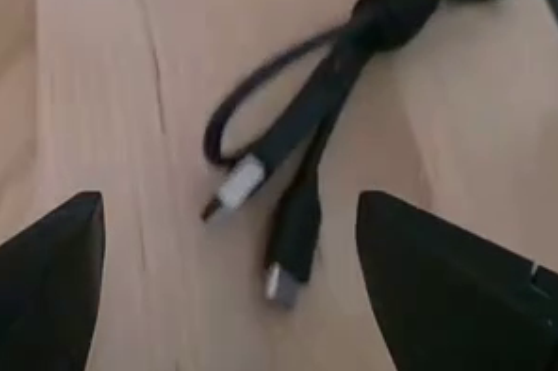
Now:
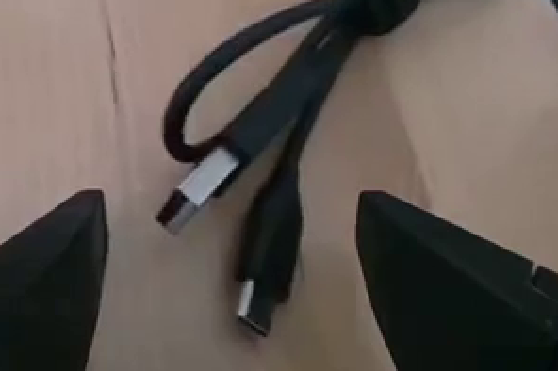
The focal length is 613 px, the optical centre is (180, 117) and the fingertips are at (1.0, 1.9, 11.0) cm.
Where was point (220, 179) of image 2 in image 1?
[252, 184]
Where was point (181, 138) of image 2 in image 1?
[219, 152]
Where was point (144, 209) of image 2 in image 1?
[188, 207]
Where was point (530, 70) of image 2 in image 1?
[529, 78]
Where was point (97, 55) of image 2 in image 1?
[144, 75]
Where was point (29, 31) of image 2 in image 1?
[86, 56]
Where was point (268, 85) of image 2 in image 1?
[290, 104]
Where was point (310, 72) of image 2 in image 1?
[325, 93]
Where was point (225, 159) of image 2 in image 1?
[254, 170]
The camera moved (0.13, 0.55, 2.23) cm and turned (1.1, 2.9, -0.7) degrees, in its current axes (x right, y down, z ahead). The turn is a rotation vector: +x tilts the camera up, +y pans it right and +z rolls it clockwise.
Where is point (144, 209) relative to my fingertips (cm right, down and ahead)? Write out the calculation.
In image 1: (188, 207)
Lens distortion: small
Corrected for the turn = (188, 207) rotated by (-1.1, -2.9, 0.7) degrees = (156, 219)
Shift in x = 156 - 144 = 12 px
Pixels from centre = 156 - 180 = -24 px
Depth = (focal length * move right - pixels from centre * move ahead) / shift = (613 * 0.13 - (-24) * 2.23) / 12 = (79.69 - (-53.52)) / 12 = 133.21 / 12 = 11.1 cm
Right of the camera = (x - centre x) * depth / focal length = (144 - 180) * 11.1 / 613 = -0.7 cm
Down from the camera = (y - centre y) * depth / focal length = (209 - 117) * 11.1 / 613 = 1.7 cm
From the fingertips = (right, down, depth) - fingertips = (-0.7, 1.7, 11.1) - (1.0, 1.9, 11.0) = (-1.7, -0.2, 0.1) cm
If I closed now, would that point be between the fingertips? yes
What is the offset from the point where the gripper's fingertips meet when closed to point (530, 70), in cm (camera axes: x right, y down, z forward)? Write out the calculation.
In image 1: (529, 78)
Lens distortion: small
Corrected for the turn = (529, 78) rotated by (-1.1, -2.9, 0.7) degrees = (489, 95)
Shift in x = 489 - 530 = -41 px
Pixels from centre = 489 - 180 = 309 px
Depth = (focal length * move right - pixels from centre * move ahead) / shift = (613 * 0.13 - 309 * 2.23) / (-41) = (79.69 - 689.07) / (-41) = -609.38 / (-41) = 14.9 cm
Right of the camera = (x - centre x) * depth / focal length = (530 - 180) * 14.9 / 613 = 8.5 cm
Down from the camera = (y - centre y) * depth / focal length = (70 - 117) * 14.9 / 613 = -1.1 cm
From the fingertips = (right, down, depth) - fingertips = (8.5, -1.1, 14.9) - (1.0, 1.9, 11.0) = (7.5, -3.0, 3.9) cm
If I closed now, would that point be between the fingertips? no
